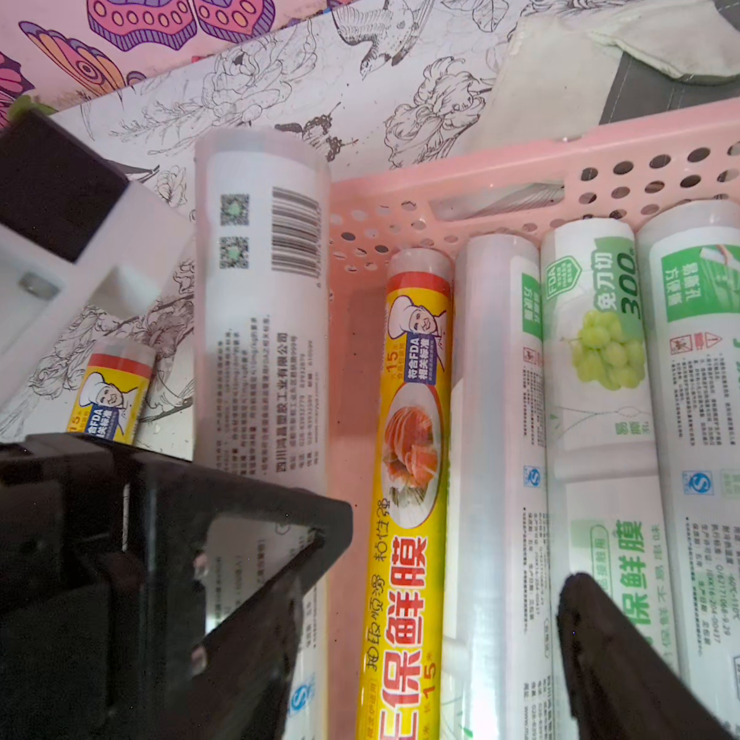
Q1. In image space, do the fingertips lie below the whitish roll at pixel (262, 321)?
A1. Yep.

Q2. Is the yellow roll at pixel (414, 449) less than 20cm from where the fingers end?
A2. yep

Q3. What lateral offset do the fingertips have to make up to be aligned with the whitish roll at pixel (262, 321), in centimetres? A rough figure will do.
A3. The left/right displacement of the whitish roll at pixel (262, 321) relative to the tool tip is 5cm to the left.

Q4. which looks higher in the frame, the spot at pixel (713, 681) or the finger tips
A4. The finger tips are higher in the frame.

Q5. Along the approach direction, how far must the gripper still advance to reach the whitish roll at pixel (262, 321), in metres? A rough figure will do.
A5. In the gripper's forward direction, the gap from the tips to the whitish roll at pixel (262, 321) measures 0.06m.

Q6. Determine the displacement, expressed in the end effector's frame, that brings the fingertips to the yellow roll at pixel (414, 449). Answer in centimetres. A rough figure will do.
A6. Measured from the fingertips in the gripper's own frame, the yellow roll at pixel (414, 449) lies 1cm to the left, 4cm down and 11cm forward.

